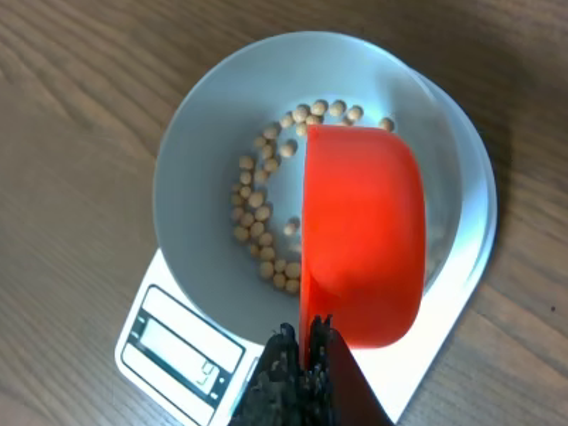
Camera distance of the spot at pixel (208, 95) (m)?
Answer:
0.190 m.
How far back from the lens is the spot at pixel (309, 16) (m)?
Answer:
0.262 m.
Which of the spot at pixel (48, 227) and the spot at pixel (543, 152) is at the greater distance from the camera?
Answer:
The spot at pixel (48, 227).
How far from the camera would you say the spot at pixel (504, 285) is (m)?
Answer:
0.219 m.
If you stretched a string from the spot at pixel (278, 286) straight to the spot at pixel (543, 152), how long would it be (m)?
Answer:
0.141 m.
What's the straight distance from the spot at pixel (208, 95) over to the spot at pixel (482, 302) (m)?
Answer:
0.160 m.
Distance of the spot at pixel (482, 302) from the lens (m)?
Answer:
0.222 m.
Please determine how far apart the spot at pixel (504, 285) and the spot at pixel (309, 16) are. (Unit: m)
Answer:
0.179 m.
